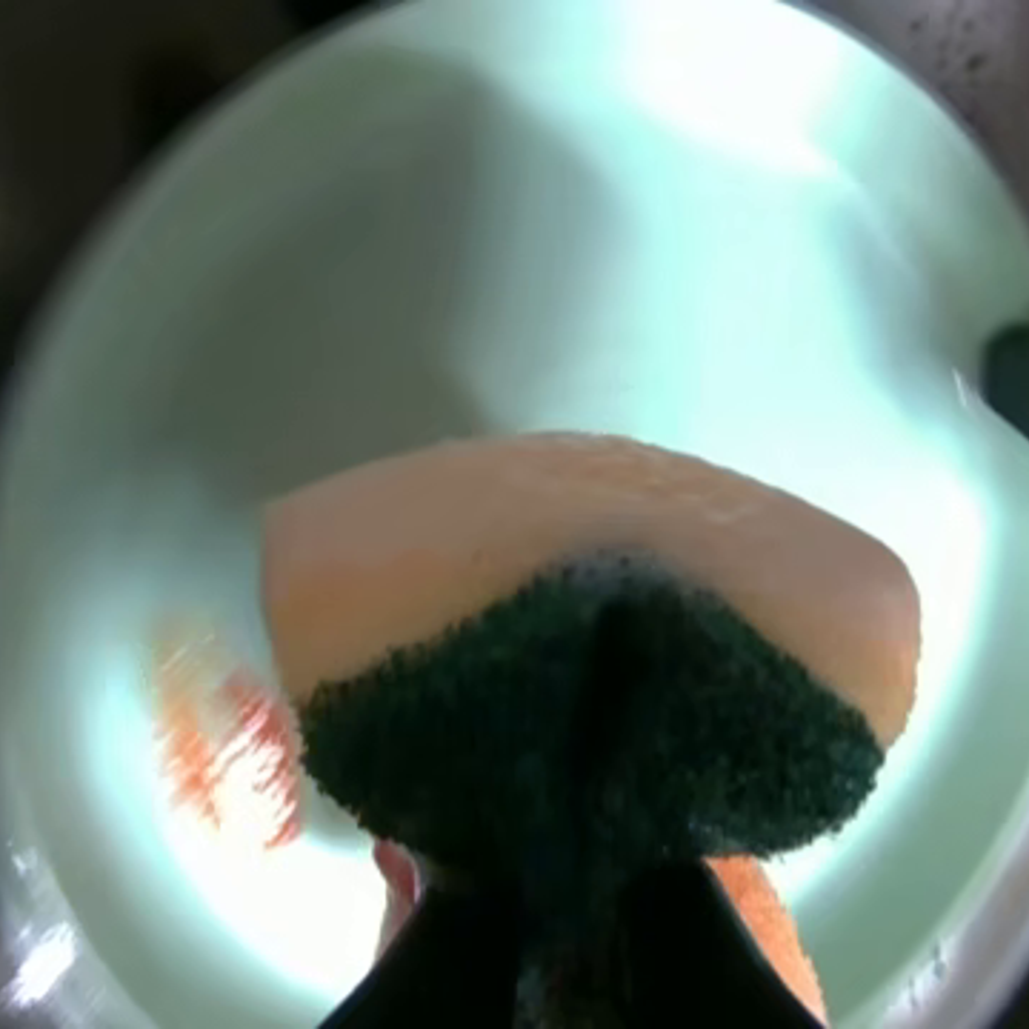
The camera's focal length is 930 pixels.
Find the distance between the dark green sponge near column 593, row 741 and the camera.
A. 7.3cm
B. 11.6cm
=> A
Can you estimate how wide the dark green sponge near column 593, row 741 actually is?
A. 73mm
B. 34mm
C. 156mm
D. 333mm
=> B
